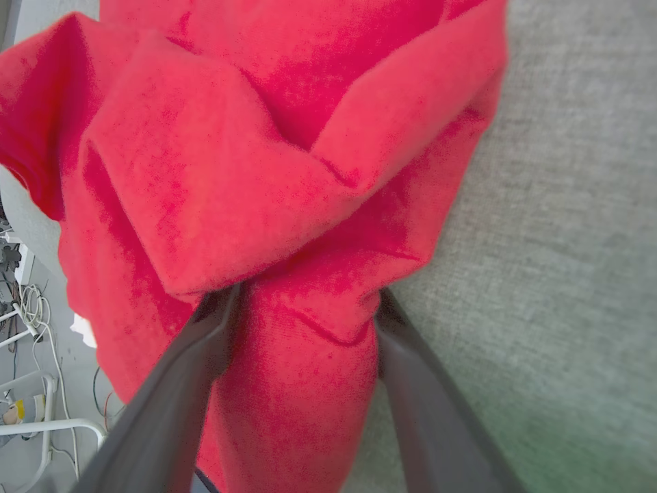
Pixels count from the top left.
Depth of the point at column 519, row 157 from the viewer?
7.5 cm
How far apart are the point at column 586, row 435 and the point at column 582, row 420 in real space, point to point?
0.3 cm
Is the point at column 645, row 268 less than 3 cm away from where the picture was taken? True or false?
false
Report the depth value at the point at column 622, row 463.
6.9 cm
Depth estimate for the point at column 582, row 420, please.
7.3 cm
